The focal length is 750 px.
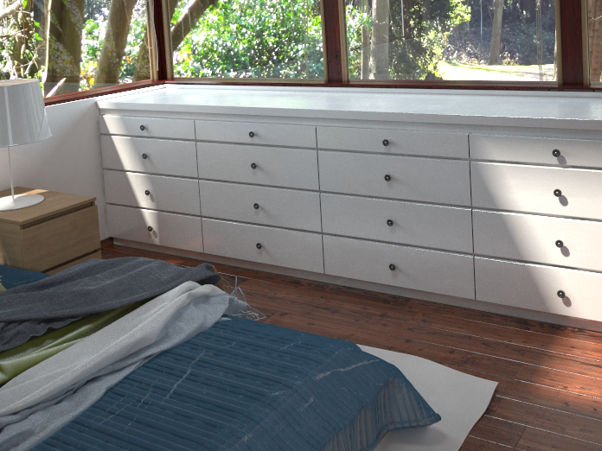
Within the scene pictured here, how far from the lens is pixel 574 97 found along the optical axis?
3.50m

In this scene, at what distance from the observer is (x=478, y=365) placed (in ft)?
9.97

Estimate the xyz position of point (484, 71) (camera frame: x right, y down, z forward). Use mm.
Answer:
(958, -788, 3844)

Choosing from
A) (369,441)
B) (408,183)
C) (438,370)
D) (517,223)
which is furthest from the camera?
(408,183)

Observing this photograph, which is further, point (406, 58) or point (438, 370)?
point (406, 58)

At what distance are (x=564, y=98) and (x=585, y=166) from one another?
0.59m

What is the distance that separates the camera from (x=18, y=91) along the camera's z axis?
347 cm

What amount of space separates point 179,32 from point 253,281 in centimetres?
187

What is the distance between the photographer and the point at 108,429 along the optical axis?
86.9 inches

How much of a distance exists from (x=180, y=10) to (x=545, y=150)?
9.04ft

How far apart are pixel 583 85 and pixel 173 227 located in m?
2.33

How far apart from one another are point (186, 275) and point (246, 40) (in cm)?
216

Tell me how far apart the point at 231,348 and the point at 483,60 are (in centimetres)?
209

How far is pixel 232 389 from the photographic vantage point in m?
2.37

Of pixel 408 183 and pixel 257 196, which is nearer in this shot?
pixel 408 183

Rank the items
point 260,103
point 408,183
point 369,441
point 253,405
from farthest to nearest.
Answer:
point 260,103 > point 408,183 > point 369,441 > point 253,405

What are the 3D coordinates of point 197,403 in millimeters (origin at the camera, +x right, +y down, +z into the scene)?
(-290, 488, 2300)

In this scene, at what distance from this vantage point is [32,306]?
268cm

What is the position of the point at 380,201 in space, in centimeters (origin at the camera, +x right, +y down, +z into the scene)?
(37, -11, 358)

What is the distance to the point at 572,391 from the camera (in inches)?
111

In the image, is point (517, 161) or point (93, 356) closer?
point (93, 356)

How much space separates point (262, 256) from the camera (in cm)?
407

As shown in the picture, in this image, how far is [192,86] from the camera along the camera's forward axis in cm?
480
